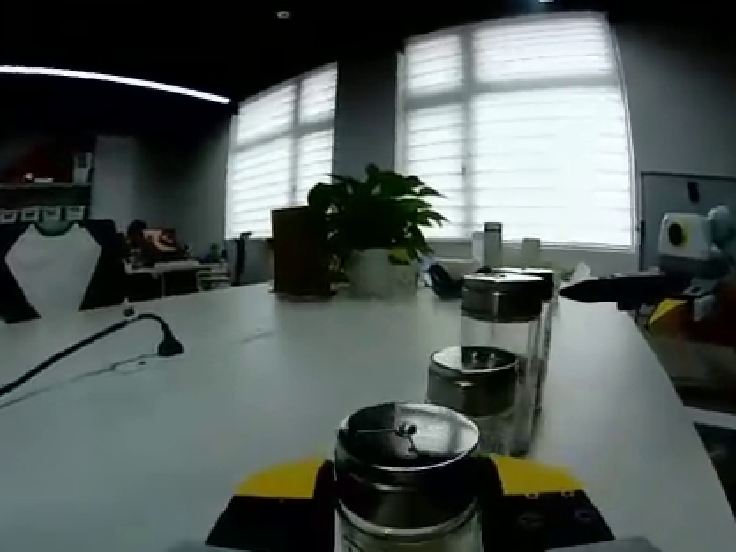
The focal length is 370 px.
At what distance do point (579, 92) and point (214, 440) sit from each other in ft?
8.642

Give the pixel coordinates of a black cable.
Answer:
(29,376)

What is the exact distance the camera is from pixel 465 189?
249.9 cm

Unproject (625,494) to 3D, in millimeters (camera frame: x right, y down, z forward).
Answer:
(148, 128, 151)

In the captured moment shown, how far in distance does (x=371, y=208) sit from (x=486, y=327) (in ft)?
2.609

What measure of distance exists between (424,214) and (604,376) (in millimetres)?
734

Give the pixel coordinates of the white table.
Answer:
(99, 478)

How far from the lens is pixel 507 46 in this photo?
7.235 ft

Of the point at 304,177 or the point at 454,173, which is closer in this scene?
the point at 454,173

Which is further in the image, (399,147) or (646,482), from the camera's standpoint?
(399,147)

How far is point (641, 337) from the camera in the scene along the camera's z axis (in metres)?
0.495

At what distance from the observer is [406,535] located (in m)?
0.092

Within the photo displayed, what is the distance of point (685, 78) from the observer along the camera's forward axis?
1.444 m

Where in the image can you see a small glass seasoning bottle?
[403,535]

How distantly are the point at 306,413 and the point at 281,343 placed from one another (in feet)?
0.796

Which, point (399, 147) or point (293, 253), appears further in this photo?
point (399, 147)

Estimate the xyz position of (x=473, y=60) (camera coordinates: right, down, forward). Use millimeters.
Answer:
(741, -1629, 2372)

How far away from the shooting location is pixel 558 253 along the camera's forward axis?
2093 millimetres

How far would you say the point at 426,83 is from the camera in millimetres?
2624

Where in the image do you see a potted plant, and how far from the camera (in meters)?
(373, 228), 0.992 meters

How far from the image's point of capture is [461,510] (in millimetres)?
94
